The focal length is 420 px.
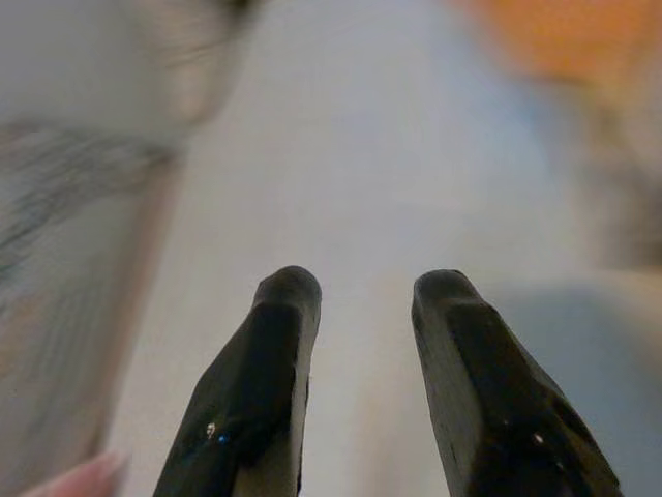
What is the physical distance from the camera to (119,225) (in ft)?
3.000

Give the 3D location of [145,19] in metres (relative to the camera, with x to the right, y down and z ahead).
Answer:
(-0.391, -0.477, 0.859)

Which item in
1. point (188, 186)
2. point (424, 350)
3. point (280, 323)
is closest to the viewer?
point (280, 323)

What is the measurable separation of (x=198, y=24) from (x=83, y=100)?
1.039 feet

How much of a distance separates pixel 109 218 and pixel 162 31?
41.0 cm

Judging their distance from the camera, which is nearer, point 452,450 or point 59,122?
point 452,450

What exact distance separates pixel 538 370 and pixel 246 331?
47mm

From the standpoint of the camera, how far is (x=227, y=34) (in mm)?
824

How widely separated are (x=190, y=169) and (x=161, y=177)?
6.97 inches

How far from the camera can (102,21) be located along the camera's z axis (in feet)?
2.792

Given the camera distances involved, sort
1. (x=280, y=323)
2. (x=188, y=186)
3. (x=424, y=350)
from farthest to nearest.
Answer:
(x=188, y=186) > (x=424, y=350) > (x=280, y=323)

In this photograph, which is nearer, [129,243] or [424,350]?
[424,350]

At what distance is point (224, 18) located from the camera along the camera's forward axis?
0.816 metres

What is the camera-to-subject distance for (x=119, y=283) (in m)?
0.866

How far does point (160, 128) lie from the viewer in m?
0.976

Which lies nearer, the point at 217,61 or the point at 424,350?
the point at 424,350

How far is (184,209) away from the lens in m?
0.746

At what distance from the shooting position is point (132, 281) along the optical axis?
2.875 feet

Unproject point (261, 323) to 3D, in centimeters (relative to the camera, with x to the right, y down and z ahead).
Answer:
(-1.3, 1.3, 7.2)

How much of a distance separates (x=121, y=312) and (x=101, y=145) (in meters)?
0.389

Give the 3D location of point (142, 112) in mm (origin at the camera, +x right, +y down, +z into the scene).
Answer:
(-438, -313, 948)

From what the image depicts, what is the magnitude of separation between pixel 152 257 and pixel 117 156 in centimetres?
26.0

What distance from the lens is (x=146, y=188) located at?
0.971 meters
